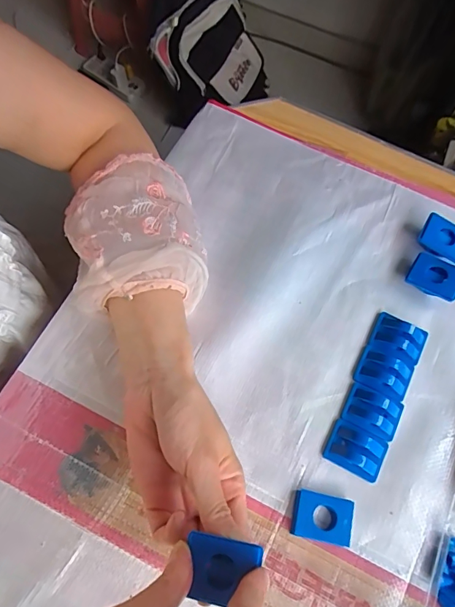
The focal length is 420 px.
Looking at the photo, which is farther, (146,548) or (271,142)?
(271,142)

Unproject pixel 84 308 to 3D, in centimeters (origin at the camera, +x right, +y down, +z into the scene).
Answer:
(-11.2, 0.4, 33.1)

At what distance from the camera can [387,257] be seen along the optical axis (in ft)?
1.32

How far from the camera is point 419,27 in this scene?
1161 mm

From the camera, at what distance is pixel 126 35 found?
55.24 inches

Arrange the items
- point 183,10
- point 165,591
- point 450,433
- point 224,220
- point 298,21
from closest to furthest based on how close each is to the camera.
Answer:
point 165,591
point 450,433
point 224,220
point 183,10
point 298,21

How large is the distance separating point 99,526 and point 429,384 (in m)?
0.29

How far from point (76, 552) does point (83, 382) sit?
0.408 feet

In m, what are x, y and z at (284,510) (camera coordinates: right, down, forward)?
(0.043, 0.158, 0.318)

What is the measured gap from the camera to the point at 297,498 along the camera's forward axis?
319mm

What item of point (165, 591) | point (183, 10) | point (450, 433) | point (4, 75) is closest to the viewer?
point (165, 591)

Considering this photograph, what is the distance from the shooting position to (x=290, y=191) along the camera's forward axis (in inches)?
16.39

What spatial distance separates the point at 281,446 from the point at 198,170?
27.3 centimetres

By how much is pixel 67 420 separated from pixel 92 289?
0.11 meters

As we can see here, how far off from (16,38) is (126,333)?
0.22 meters

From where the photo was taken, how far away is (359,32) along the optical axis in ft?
4.62

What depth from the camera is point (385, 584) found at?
30.3cm

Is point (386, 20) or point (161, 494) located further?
point (386, 20)

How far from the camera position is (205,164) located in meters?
0.43

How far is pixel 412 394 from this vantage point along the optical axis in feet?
1.16

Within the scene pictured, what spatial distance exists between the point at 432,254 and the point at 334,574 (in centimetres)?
28.2

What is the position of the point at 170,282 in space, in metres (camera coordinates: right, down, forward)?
(-0.044, -0.016, 0.325)

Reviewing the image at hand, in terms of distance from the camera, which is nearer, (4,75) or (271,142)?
(4,75)
